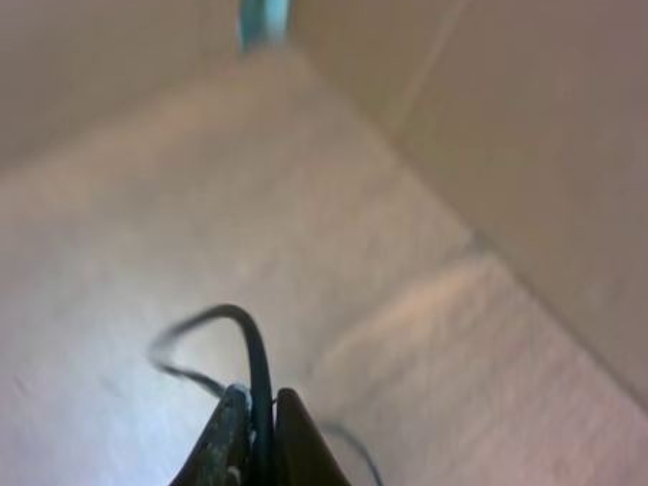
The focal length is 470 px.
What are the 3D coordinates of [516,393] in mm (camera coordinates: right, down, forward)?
(193, 153, 496)

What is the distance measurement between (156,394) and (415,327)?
0.881 ft

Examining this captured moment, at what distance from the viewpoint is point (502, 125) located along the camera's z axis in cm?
46.1

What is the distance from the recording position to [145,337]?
0.443m

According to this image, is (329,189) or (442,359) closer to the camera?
(442,359)

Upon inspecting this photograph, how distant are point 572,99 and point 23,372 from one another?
1.765 feet

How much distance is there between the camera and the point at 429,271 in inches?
20.83

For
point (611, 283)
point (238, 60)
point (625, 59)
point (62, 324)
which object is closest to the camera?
point (625, 59)

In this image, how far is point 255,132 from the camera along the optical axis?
0.556 meters

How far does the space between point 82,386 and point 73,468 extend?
7.0 centimetres

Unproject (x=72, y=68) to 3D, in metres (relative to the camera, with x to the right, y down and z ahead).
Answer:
(-0.262, -0.182, 0.454)

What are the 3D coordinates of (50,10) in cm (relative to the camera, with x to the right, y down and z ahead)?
(-24.5, -20.9, 38.9)

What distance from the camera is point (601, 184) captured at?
16.60 inches

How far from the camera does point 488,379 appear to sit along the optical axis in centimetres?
49.6

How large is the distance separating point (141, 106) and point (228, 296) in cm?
26.0

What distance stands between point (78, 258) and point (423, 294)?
36.8cm

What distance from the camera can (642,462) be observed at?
495 millimetres

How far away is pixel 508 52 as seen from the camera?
1.357ft

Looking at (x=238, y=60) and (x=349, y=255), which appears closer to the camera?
(x=349, y=255)

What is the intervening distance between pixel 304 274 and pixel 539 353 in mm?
261

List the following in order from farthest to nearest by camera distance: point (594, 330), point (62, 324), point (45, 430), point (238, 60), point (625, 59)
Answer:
1. point (238, 60)
2. point (594, 330)
3. point (62, 324)
4. point (45, 430)
5. point (625, 59)

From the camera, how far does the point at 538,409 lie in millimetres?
493

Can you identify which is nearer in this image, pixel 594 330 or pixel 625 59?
pixel 625 59
